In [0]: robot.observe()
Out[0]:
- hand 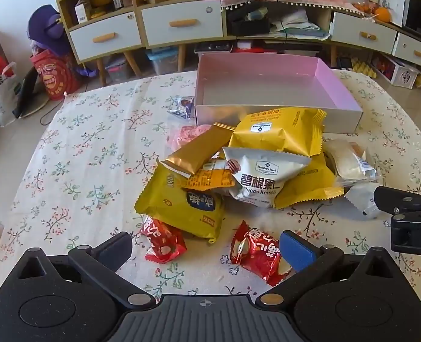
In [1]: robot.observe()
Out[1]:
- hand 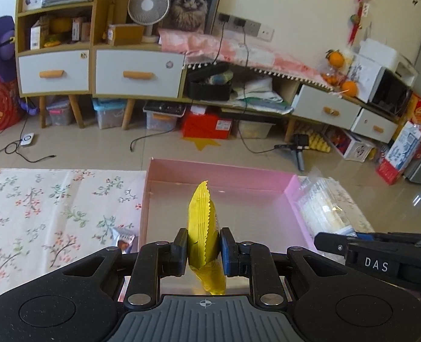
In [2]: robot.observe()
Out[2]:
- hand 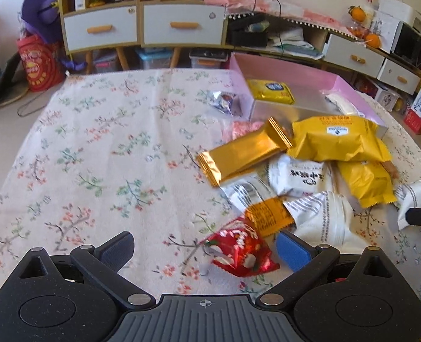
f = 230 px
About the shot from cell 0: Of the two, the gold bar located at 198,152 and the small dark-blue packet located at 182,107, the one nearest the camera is the gold bar.
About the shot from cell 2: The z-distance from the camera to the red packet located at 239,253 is 15.2 centimeters.
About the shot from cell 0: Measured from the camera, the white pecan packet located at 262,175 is 19.7 centimeters away.
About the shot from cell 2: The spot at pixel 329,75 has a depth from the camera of 42.2 centimeters.
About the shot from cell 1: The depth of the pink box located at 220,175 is 36.4 centimeters.
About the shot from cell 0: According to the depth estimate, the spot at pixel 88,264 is 7.5 centimeters from the camera.
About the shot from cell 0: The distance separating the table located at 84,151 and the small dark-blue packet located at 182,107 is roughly 17.4 centimeters.
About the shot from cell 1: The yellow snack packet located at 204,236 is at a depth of 12.2 centimeters.
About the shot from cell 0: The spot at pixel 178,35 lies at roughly 93.1 centimeters from the camera.
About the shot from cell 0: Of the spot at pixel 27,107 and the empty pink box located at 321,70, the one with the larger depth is the spot at pixel 27,107.
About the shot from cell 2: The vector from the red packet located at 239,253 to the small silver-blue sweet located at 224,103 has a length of 22.5 centimeters.
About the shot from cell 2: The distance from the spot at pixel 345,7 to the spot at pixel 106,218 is 166.5 centimeters.
